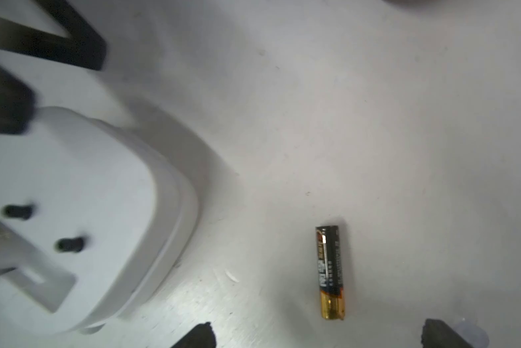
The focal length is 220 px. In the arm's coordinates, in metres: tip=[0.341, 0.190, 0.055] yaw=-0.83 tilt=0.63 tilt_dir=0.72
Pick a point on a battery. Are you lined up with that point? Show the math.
Battery: at (330, 271)
Where the gripper would land if lowered straight down: (301, 300)
Offset right in the image ≈ 0.016 m
Offset up in the image ≈ 0.017 m
Image right, in the arm's axes = (cos(yaw), sin(yaw)) = (cos(-0.83), sin(-0.83)) = (0.675, -0.738)
Image up, in the arm's axes = (-sin(yaw), cos(yaw)) = (0.738, 0.675)
Move = offset right × image right + offset up × image up = 0.016 × (0.675, -0.738) + 0.017 × (0.738, 0.675) = (0.023, 0.000) m
New position = tip + move = (0.341, 0.190) + (0.023, 0.000) = (0.364, 0.190) m
Length of the move = √(0.023² + 0.000²) = 0.023 m
Lined up (within 0.02 m)? 0.023 ≥ 0.02, so no
